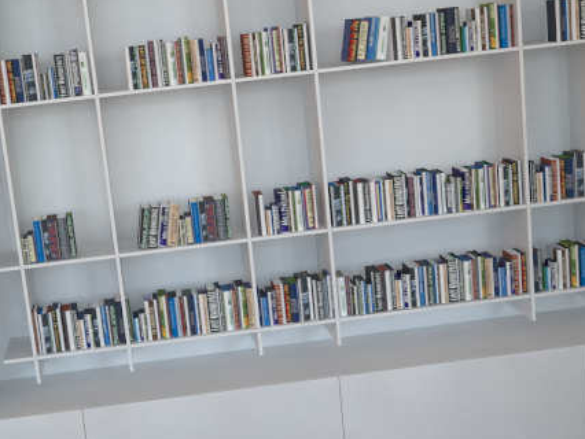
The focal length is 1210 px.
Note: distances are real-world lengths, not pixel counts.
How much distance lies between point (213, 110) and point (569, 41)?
0.92 metres

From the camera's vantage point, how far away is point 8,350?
311 cm

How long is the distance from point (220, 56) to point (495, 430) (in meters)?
1.17

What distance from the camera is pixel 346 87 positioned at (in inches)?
129

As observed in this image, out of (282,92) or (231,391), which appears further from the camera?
(282,92)

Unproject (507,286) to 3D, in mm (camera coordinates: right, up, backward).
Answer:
(557, -175, -3195)

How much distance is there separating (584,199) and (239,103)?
92 centimetres

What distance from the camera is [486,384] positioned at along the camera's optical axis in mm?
3078

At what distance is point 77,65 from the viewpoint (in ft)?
9.69

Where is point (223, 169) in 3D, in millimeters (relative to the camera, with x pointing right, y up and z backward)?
(-186, 133, -3252)

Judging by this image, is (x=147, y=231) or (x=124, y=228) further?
(x=124, y=228)

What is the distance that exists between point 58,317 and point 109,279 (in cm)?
25

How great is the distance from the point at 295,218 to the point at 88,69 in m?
0.64

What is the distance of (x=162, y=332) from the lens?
3.09 metres

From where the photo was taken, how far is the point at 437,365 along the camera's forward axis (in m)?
3.05

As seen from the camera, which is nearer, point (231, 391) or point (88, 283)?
point (231, 391)

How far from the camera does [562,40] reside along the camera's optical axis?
3.11m

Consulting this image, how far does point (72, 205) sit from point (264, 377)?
2.27 ft

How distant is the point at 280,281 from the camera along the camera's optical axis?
3.15m

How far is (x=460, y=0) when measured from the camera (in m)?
3.28

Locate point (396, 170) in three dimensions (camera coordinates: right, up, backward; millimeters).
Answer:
(278, 130, -3322)
